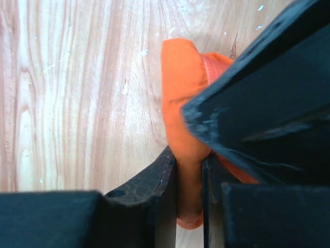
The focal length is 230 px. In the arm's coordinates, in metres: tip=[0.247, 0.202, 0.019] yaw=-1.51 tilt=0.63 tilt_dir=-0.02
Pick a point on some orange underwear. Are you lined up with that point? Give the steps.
Orange underwear: pixel (182, 91)
Going straight down, the gripper lands at: (191, 150)
Offset right in the picture ≈ -0.002 m
Offset up in the picture ≈ 0.041 m
Picture right, in the arm's axes = (cos(yaw), sin(yaw)) = (cos(-1.51), sin(-1.51)) = (0.061, -0.998)
Picture up, in the arm's axes = (-sin(yaw), cos(yaw)) = (0.998, 0.061)
Move = offset right × picture right + offset up × picture up = -0.002 × (0.061, -0.998) + 0.041 × (0.998, 0.061) = (0.041, 0.004) m
Target = tip + move = (0.247, 0.202) + (0.041, 0.004) = (0.288, 0.206) m
Distance to move = √(0.041² + 0.004²) = 0.041 m
Lined up (within 0.02 m)? 0.041 ≥ 0.02, so no
